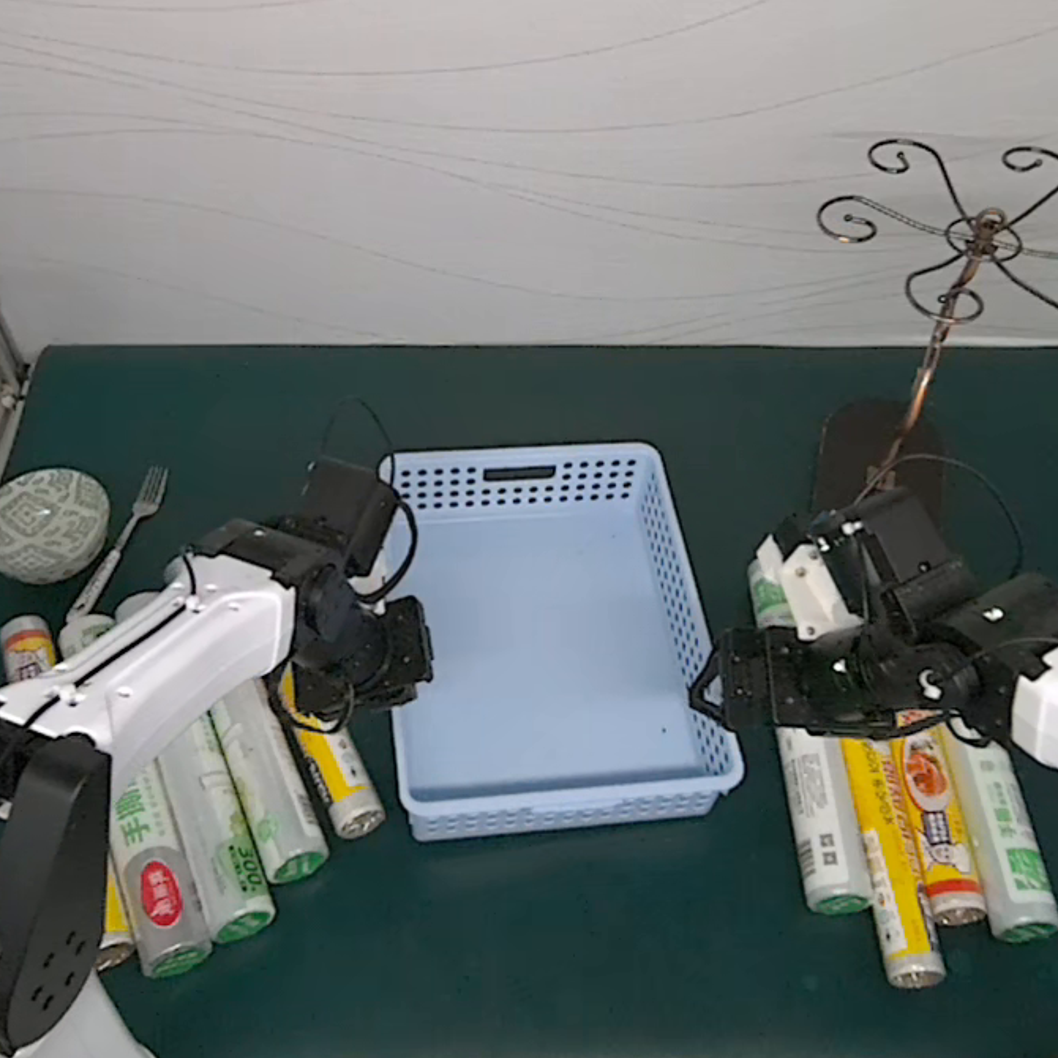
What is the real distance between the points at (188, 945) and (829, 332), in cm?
84.3
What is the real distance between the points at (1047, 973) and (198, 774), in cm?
64.6
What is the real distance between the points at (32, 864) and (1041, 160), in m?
0.879
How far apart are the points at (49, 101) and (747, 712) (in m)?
0.786
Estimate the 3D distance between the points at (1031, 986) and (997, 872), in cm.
8.1
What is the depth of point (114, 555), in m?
1.062
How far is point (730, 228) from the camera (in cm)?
119.1
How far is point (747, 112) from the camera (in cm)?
103.3
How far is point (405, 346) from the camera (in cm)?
125.1
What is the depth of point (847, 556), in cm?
67.3
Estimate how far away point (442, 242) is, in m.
1.154
